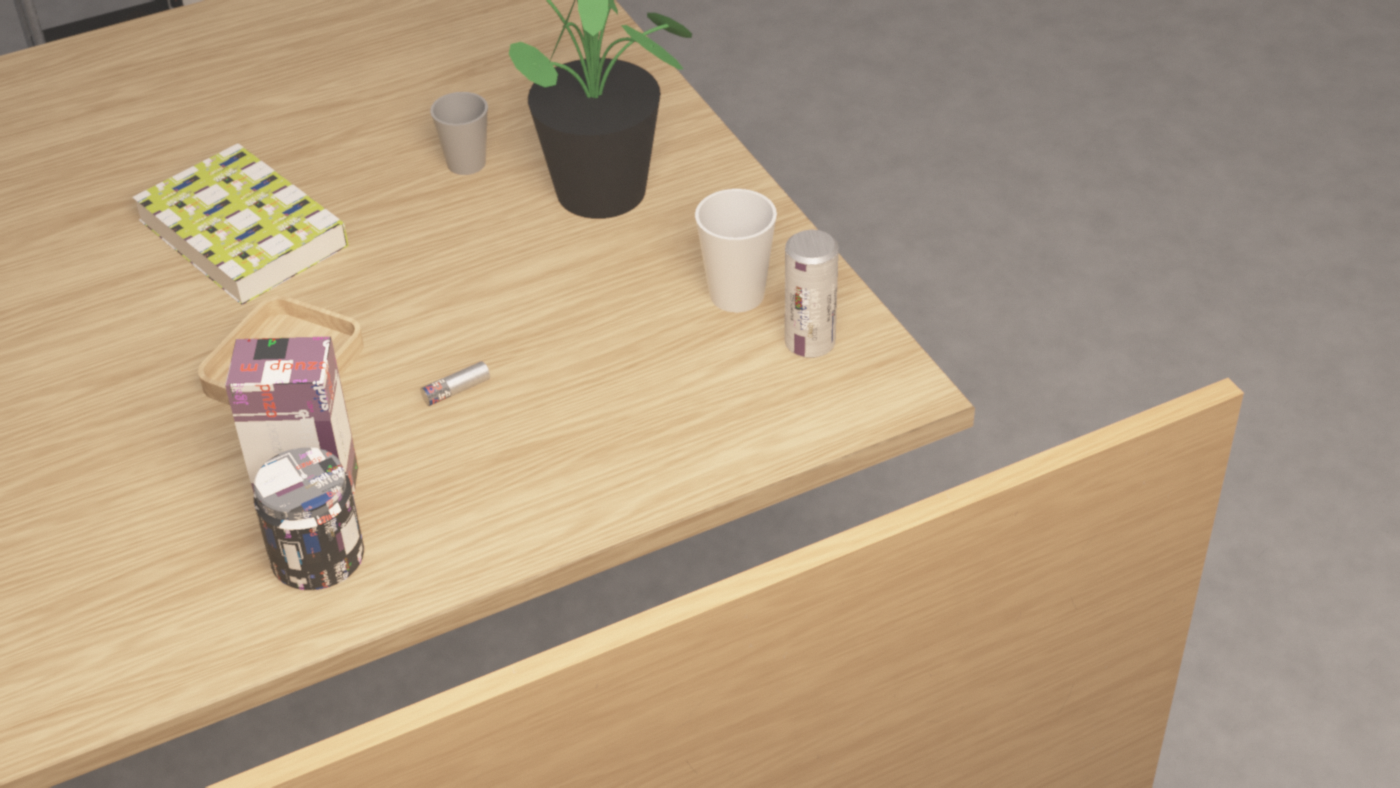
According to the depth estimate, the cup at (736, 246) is 2.00 m from the camera.
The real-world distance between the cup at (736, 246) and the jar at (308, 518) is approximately 0.53 m.
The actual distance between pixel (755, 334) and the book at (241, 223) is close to 0.59 m.
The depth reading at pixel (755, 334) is 2.06 m.
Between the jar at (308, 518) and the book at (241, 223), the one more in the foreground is the jar.
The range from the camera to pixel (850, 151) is 3.43 m.
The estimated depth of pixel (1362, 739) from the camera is 2.50 m.
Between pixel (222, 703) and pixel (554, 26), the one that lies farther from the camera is pixel (554, 26).
